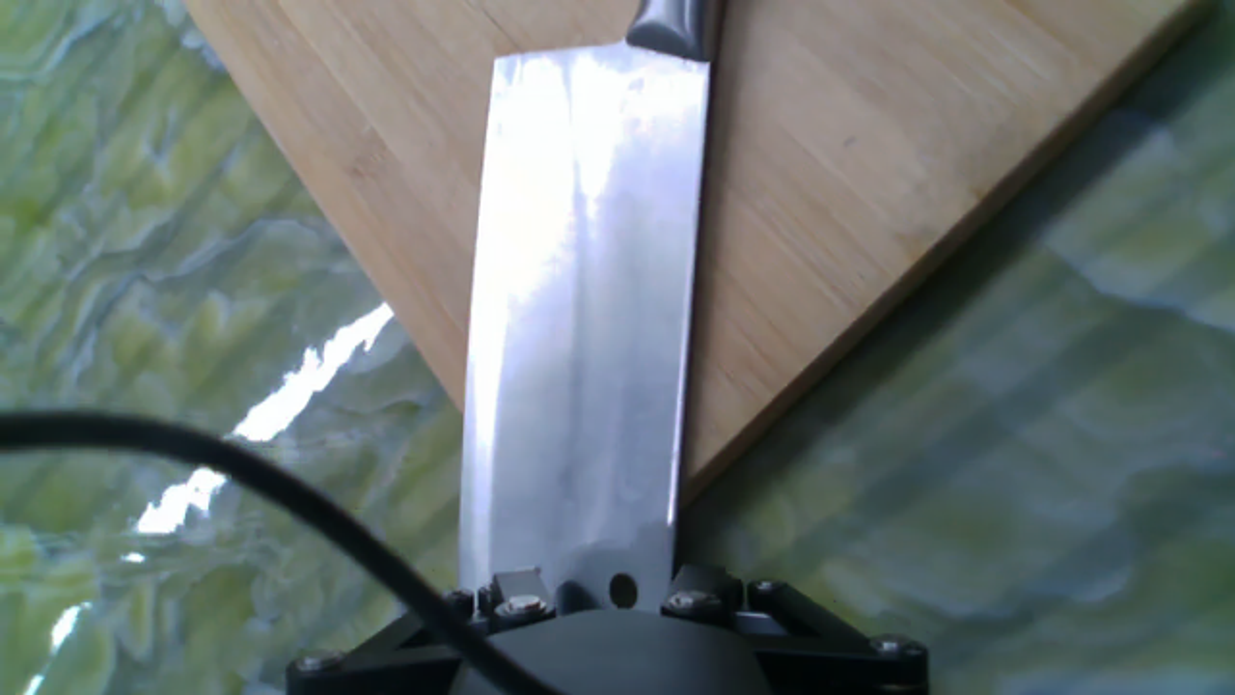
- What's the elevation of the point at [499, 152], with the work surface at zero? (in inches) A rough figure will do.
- It's 1 inch up.
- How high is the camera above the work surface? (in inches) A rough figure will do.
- It's 10 inches up.
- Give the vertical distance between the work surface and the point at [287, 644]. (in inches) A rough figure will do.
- Its height is 0 inches.
